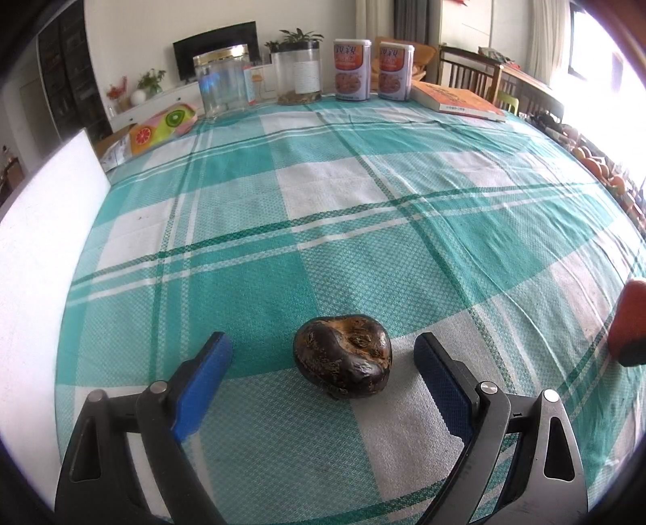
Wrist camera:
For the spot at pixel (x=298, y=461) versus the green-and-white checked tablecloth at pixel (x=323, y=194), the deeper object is the green-and-white checked tablecloth at pixel (x=323, y=194).
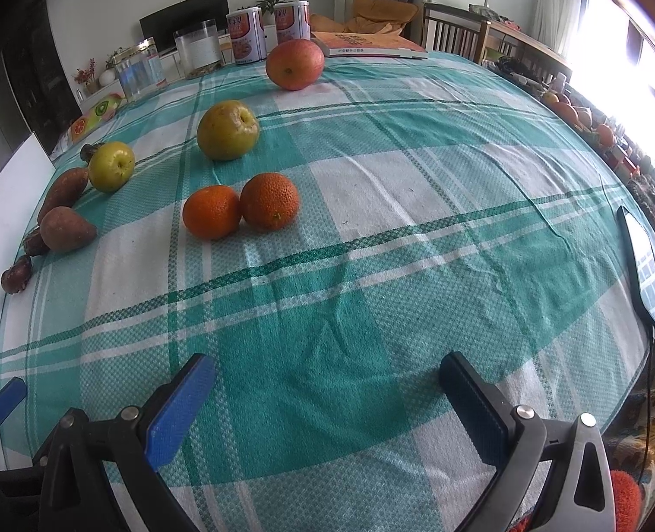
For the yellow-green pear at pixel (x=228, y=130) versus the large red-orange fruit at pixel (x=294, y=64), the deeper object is the large red-orange fruit.
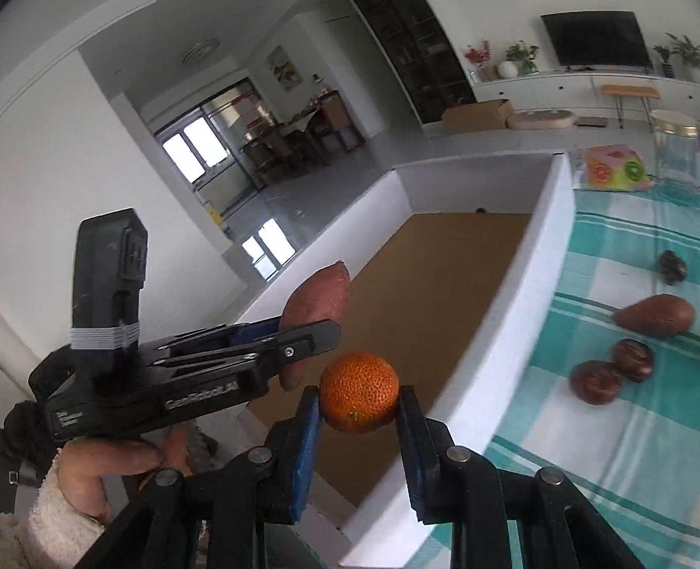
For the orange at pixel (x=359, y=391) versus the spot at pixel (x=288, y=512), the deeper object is the orange at pixel (x=359, y=391).
